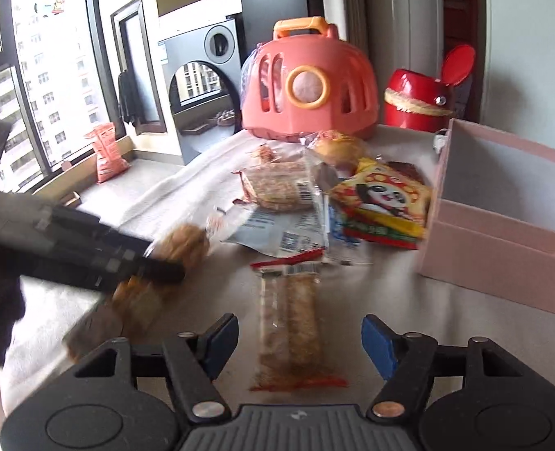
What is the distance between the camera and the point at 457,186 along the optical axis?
29.1 centimetres

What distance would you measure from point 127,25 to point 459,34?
6.453ft

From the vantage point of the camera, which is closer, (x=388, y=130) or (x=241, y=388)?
(x=241, y=388)

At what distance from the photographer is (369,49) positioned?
108.3cm

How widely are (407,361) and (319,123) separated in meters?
0.349

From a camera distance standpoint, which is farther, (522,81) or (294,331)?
(522,81)

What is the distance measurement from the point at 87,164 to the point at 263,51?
2047 millimetres

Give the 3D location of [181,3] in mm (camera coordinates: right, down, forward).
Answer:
(-513, -1145, 1209)

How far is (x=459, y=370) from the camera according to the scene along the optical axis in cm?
7.1

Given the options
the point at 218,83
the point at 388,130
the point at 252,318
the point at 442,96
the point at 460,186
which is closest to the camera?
the point at 252,318

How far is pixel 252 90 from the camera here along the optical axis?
1.344 feet

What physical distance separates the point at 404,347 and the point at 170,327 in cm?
16.8

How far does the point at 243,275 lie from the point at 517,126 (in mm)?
1422

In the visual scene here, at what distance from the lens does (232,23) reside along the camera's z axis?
1.072m

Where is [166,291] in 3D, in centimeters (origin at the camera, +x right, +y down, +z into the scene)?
(-8.4, 4.8, 21.5)

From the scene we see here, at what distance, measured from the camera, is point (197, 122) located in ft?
4.947

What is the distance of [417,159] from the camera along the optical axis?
35.5cm

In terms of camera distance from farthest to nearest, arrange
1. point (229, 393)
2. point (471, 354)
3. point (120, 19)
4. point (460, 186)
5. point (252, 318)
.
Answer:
point (120, 19) → point (460, 186) → point (252, 318) → point (229, 393) → point (471, 354)

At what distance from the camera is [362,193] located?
23.6 cm

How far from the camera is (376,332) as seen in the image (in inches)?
3.92

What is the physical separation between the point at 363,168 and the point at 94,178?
2.244 m

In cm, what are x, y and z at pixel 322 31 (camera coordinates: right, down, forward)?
(5.6, -26.7, 35.4)

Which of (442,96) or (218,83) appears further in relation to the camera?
(218,83)
